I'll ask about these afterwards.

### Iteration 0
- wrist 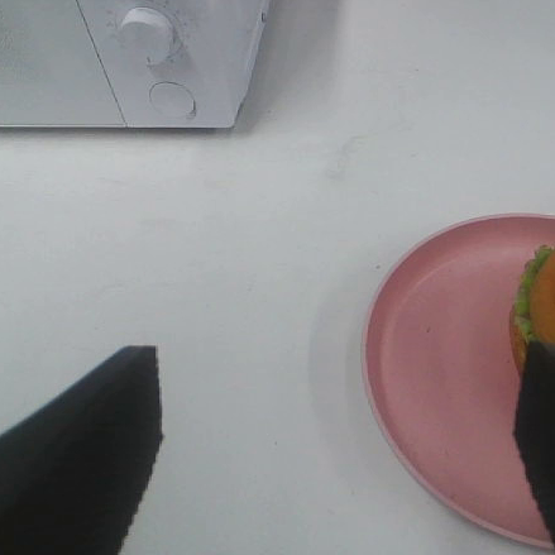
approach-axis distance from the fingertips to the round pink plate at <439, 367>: 23.1 centimetres
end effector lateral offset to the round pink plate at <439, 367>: right 6.8 centimetres

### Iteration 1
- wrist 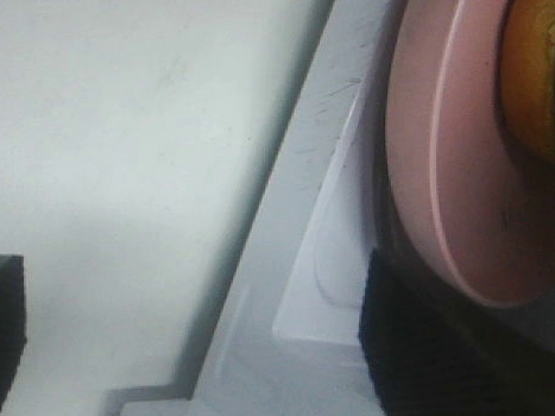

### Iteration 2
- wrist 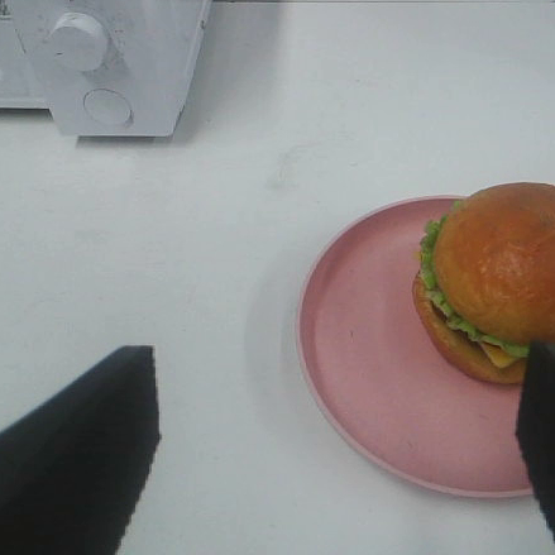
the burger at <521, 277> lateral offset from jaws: right 10.0 centimetres
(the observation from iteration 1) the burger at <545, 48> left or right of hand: right
